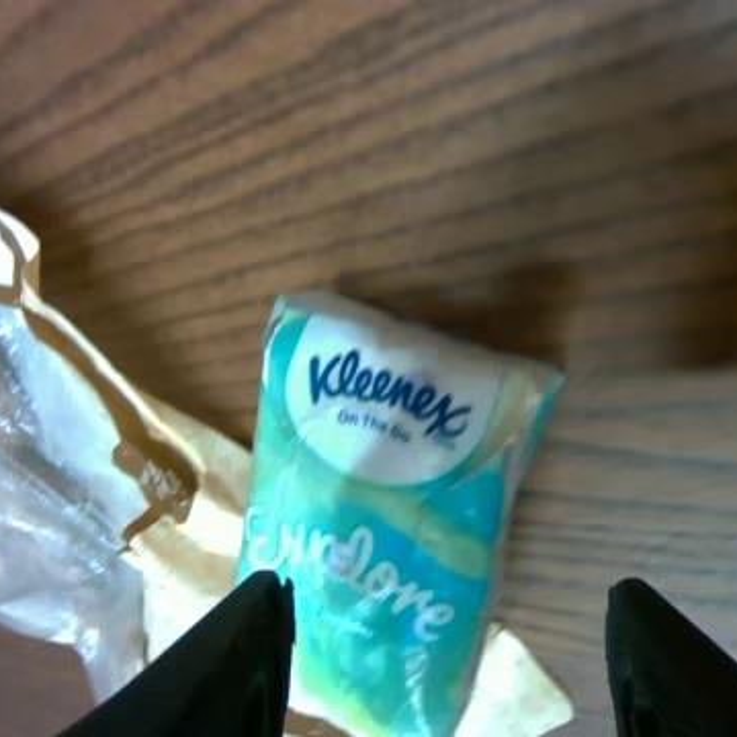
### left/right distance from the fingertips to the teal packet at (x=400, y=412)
11mm to the left

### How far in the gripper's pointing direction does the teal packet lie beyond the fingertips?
Roughly 24mm

